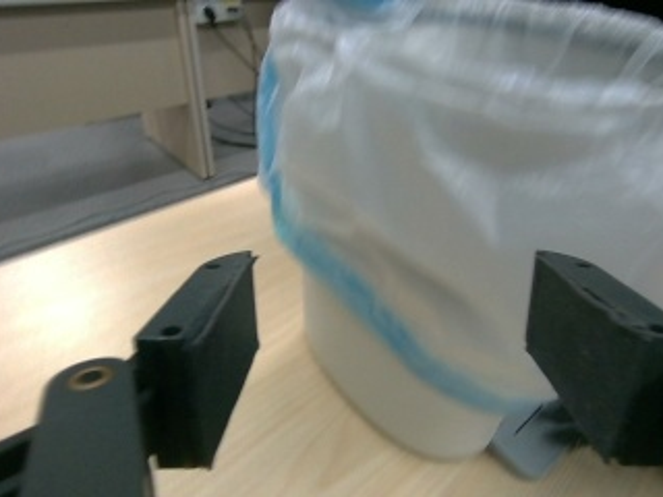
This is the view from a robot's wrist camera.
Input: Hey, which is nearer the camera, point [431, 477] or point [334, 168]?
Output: point [334, 168]
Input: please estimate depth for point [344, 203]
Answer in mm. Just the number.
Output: 194
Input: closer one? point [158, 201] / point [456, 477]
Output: point [456, 477]
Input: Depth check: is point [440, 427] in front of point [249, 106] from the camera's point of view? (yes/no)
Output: Yes.
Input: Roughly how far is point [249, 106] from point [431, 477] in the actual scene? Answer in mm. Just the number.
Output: 2269
